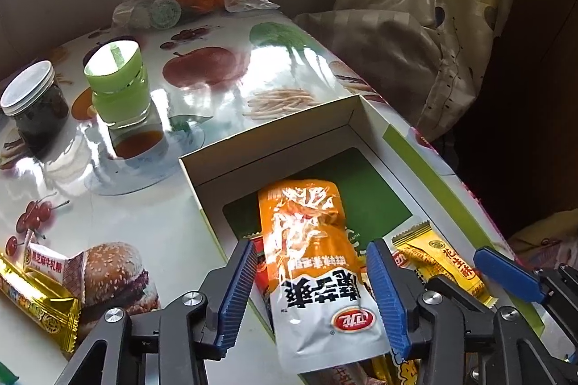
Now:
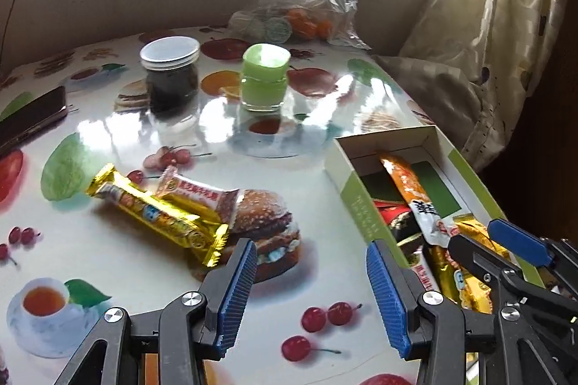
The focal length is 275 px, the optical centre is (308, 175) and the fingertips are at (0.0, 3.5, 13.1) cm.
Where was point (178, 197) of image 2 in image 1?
[36, 270]
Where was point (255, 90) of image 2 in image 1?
[107, 105]
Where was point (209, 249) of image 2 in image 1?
[66, 332]
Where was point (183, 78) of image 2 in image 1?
[46, 112]
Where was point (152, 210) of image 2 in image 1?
[14, 292]
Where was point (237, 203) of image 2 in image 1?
[83, 271]
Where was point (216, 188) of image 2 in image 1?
[60, 256]
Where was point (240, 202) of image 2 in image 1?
[87, 268]
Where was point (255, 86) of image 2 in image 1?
[105, 101]
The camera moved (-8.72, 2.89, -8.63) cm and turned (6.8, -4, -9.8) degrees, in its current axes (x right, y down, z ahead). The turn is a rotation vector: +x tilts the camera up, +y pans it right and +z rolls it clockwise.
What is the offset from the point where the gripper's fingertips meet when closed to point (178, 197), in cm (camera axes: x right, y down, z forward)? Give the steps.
Match in image 1: (36, 270)
Lens distortion: too large to triangulate
Depth by eye ≈ 19.9 cm
Right of the camera ≈ -10.2 cm
Down from the camera ≈ 1.7 cm
Offset = (right, down, depth) - fingertips = (-10.2, 1.7, 19.9) - (0.0, 3.5, 13.1) = (-10.2, -1.8, 6.8) cm
Between the fingers? no
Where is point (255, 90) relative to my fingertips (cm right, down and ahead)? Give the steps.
Match in image 1: (107, 105)
Lens distortion: too large to triangulate
Depth by eye ≈ 28.2 cm
Right of the camera ≈ -5.8 cm
Down from the camera ≈ -9.2 cm
Offset = (right, down, depth) - fingertips = (-5.8, -9.2, 28.2) - (0.0, 3.5, 13.1) = (-5.8, -12.7, 15.1) cm
Between the fingers? no
